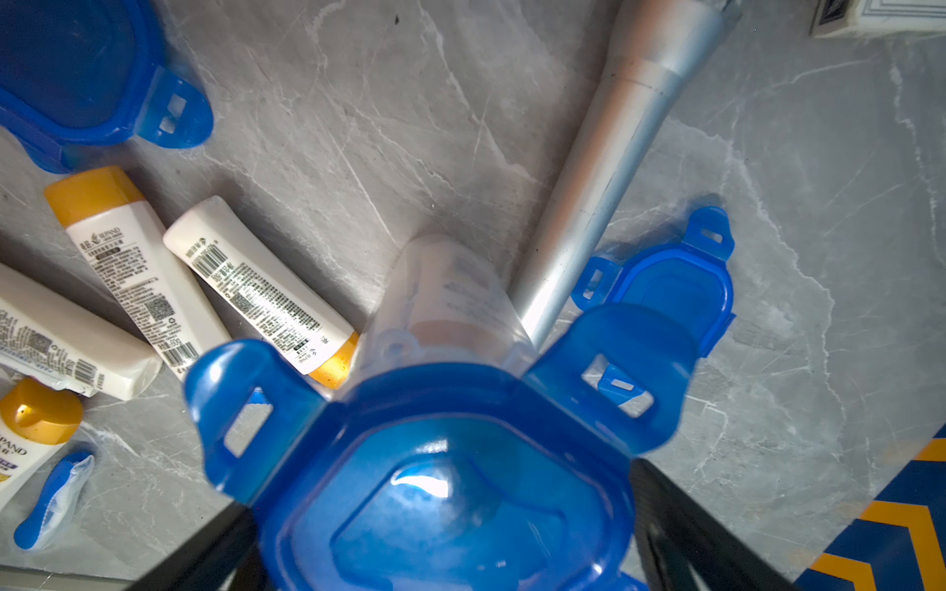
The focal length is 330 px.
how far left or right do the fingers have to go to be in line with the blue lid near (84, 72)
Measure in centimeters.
left by 17.8cm

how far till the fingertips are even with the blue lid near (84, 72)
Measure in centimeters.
11.6cm

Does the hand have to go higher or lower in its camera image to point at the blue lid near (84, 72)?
up

